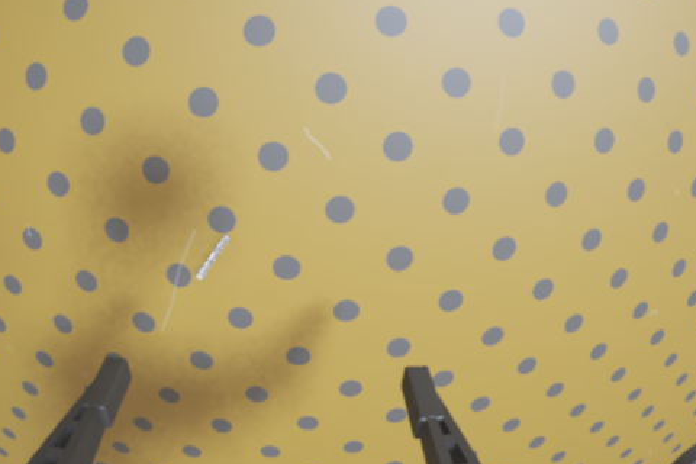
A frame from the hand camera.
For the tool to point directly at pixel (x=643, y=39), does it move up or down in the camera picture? Up, as the camera sees it.
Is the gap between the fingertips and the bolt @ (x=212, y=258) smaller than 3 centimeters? No
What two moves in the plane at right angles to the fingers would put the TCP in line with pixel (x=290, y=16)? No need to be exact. Approximately 1 centimeter right and 10 centimeters up.
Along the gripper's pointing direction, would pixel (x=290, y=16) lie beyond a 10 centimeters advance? No
